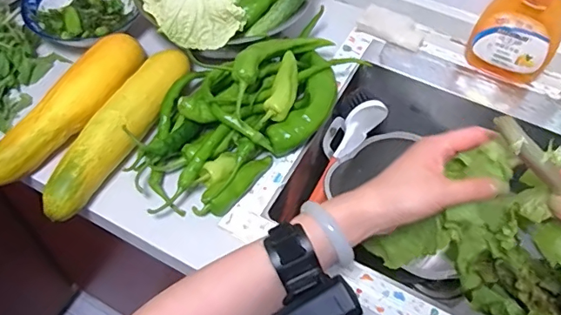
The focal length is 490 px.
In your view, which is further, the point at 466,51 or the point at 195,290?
the point at 466,51

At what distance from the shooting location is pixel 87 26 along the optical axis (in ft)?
2.338

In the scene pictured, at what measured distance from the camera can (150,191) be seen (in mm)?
582

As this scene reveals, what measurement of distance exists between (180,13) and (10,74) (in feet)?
0.837

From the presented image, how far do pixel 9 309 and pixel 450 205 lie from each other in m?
0.799

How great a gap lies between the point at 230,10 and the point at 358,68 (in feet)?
0.693

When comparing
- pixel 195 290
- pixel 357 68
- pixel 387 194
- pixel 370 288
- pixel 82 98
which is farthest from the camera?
pixel 357 68

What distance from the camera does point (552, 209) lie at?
40.1cm

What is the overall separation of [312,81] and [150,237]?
28.3 cm

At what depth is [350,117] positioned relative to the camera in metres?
0.699

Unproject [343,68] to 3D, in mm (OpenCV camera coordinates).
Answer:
(91, -130, 716)

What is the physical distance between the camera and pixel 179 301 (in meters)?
0.374

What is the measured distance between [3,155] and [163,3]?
0.271 meters

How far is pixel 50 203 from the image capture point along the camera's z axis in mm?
525

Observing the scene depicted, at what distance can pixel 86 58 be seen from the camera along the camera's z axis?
0.618m

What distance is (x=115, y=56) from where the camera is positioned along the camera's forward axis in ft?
2.035

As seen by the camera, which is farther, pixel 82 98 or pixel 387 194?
pixel 82 98

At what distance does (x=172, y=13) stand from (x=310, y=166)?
280mm

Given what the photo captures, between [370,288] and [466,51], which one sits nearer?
[370,288]

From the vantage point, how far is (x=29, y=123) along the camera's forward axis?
56.3 cm

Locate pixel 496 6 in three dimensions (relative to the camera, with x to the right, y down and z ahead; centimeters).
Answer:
(29.6, -20.7, 68.3)

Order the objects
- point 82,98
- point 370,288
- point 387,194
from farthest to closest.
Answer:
1. point 82,98
2. point 370,288
3. point 387,194

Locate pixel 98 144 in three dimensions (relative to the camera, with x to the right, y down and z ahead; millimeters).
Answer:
(-210, -14, 554)
